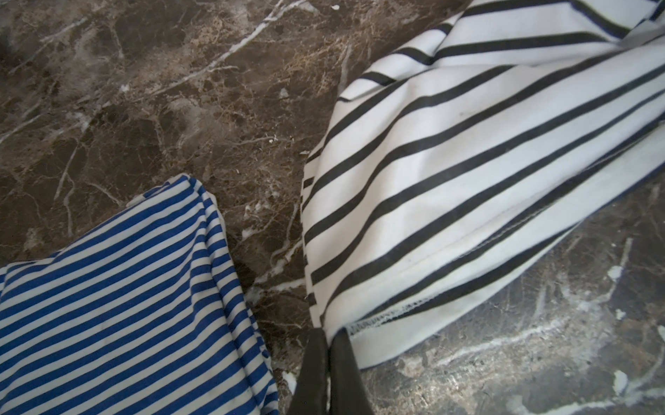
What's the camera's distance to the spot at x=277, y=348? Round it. 0.15 m.
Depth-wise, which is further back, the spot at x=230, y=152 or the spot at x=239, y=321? The spot at x=230, y=152.
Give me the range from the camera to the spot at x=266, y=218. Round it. 0.17 m.
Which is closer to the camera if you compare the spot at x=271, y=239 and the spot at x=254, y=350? The spot at x=254, y=350.
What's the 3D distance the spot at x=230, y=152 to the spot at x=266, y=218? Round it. 0.06 m.
